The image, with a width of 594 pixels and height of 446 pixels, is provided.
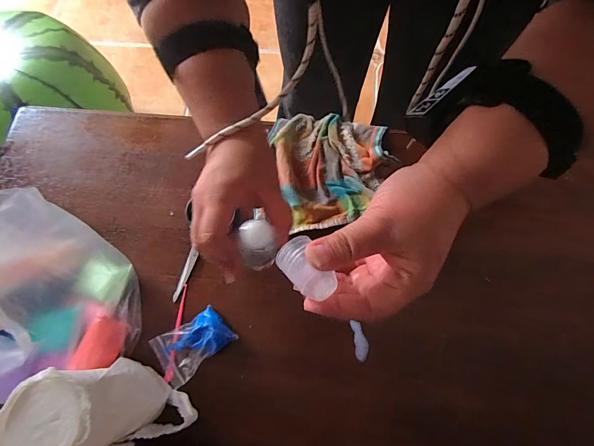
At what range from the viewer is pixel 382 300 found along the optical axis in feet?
0.653

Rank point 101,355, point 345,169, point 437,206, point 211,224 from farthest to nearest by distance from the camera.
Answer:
1. point 345,169
2. point 101,355
3. point 211,224
4. point 437,206

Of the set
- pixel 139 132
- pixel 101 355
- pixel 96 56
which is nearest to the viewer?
pixel 101 355

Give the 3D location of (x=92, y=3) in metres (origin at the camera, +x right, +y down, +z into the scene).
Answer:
(-0.776, -0.831, 1.293)

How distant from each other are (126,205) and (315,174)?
245 millimetres

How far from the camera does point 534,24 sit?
0.723 feet

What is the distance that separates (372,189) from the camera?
41.8cm

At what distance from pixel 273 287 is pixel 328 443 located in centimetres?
16.3

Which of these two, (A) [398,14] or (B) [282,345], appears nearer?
(B) [282,345]

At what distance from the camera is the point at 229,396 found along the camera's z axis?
344mm

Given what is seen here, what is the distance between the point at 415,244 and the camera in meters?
0.195

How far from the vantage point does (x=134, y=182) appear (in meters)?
0.446

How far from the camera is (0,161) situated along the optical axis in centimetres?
46.3

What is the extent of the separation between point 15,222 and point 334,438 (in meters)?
0.357

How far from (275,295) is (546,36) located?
1.063ft

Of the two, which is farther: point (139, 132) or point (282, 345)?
point (139, 132)

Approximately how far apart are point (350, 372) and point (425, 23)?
0.493 metres

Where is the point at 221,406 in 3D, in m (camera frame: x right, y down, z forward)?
(-0.075, 0.183, 0.339)

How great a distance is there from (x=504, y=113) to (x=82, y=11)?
5.358ft

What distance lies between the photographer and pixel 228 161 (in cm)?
26.2

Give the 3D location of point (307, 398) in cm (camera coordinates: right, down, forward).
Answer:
(1.1, 18.2, 34.9)

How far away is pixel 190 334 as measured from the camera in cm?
35.9

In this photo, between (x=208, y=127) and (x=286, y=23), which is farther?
(x=286, y=23)
